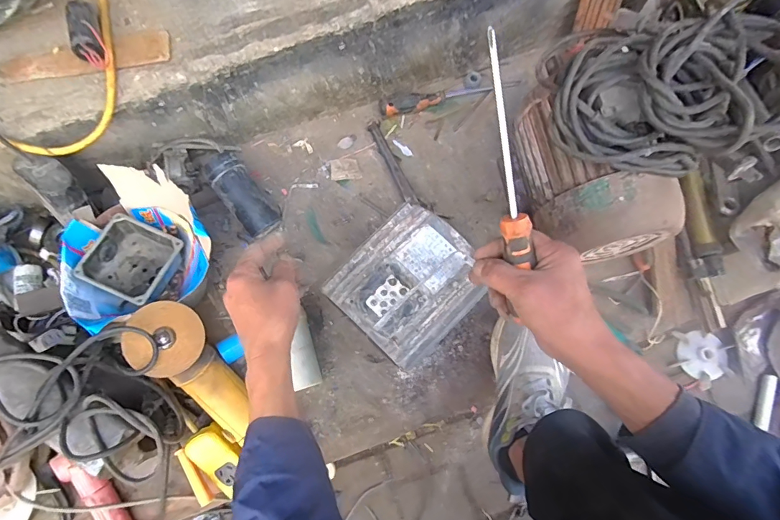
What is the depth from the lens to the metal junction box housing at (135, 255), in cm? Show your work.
Opposite edges: (96, 240), (168, 283)
Actual span across the view ≈ 11.8 cm
Span in pixels = √((168 − 96)² + (283 − 240)²) = 84 px
Focal length ≈ 420 px
Distance from the camera = focal length × actual span / span in pixels = 420 × 11.8 / 84 = 59.0 cm
